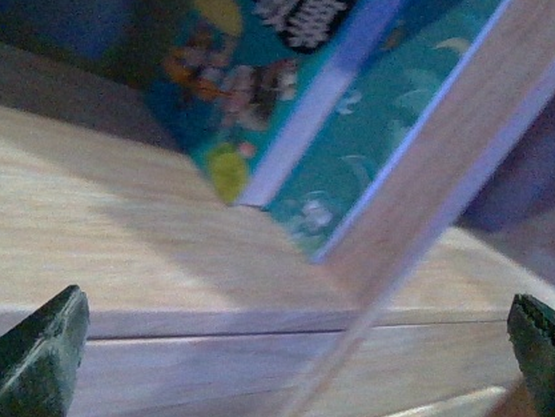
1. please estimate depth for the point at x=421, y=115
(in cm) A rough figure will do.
The point at x=421, y=115 sits about 33 cm away.
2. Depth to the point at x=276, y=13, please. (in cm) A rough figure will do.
36 cm, roughly.
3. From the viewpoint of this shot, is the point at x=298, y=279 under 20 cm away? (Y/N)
N
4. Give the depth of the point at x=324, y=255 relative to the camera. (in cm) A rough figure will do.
The point at x=324, y=255 sits about 36 cm away.
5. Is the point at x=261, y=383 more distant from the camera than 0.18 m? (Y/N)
Y
